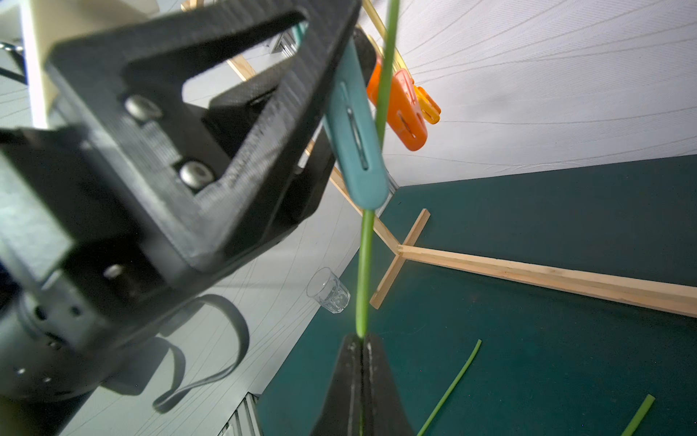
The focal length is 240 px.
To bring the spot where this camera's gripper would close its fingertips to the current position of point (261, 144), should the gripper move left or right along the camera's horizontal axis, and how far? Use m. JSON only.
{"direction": "left", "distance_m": 0.027}

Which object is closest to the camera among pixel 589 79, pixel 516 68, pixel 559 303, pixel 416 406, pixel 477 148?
pixel 559 303

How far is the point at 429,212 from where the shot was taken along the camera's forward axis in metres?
0.68

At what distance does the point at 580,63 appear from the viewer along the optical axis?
1.288 feet

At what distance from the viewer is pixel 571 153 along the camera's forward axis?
0.49 m

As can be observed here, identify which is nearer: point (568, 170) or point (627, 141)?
point (627, 141)

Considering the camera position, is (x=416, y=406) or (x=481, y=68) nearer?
(x=416, y=406)

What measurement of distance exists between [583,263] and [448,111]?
0.40 metres

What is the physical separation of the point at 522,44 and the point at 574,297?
39.0cm

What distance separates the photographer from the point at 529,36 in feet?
1.34

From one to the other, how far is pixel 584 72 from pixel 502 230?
0.28m

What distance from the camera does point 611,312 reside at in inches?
12.04

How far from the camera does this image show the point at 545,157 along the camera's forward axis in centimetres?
52.3

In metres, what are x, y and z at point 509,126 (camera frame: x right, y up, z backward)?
(0.331, 0.172, -0.530)

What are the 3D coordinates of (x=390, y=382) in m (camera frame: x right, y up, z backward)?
(0.010, -0.044, -0.068)

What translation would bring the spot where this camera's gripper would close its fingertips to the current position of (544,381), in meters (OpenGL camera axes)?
(0.231, -0.144, -0.206)

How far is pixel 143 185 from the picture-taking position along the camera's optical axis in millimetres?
61

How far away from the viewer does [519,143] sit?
0.54 m

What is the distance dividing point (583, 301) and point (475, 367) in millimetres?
169

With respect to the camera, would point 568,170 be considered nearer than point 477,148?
Yes

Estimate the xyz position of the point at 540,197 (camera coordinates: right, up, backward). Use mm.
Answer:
(368, 26, -489)

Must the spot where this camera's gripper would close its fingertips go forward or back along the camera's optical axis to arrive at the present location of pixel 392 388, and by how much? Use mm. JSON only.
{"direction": "back", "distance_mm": 29}

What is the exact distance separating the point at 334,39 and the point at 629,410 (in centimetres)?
40.6

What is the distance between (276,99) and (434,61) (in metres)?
0.58

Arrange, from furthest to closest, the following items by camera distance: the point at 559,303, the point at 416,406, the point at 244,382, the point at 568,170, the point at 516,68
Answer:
the point at 244,382 > the point at 568,170 > the point at 516,68 > the point at 416,406 > the point at 559,303

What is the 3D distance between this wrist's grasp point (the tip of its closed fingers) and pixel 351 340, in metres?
0.006

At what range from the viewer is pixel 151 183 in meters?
0.06
